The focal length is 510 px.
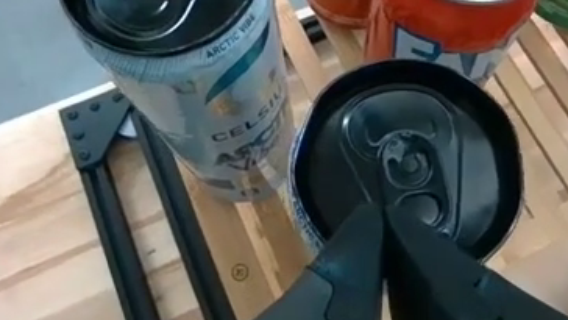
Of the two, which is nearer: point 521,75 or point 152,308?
point 521,75

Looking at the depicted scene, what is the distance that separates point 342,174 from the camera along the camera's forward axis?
116 mm

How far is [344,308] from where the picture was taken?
63 millimetres

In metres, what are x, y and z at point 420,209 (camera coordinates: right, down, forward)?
(0.031, 0.011, 0.112)

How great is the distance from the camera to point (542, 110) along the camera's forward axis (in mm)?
282

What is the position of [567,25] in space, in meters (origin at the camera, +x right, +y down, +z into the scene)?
(0.169, -0.080, 0.282)

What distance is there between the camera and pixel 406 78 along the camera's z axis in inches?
4.84

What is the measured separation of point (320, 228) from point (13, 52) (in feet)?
5.43

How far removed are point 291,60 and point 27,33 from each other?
1.49 meters

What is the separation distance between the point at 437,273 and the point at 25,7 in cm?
176.6

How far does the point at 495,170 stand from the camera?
4.54 inches

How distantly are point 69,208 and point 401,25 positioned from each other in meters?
0.37

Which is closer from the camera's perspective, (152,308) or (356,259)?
(356,259)

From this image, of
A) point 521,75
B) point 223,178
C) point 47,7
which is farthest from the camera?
point 47,7

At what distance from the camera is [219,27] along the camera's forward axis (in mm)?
129

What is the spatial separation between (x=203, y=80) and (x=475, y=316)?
0.10 meters

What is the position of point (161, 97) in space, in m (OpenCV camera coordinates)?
(-0.034, -0.018, 0.147)

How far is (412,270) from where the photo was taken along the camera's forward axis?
0.08 metres

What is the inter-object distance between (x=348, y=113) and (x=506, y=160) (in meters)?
0.04

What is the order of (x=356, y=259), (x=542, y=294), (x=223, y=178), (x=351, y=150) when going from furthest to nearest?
(x=542, y=294)
(x=223, y=178)
(x=351, y=150)
(x=356, y=259)

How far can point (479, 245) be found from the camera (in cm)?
11.0

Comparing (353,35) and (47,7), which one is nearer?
(353,35)

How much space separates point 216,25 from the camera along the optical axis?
0.433 feet
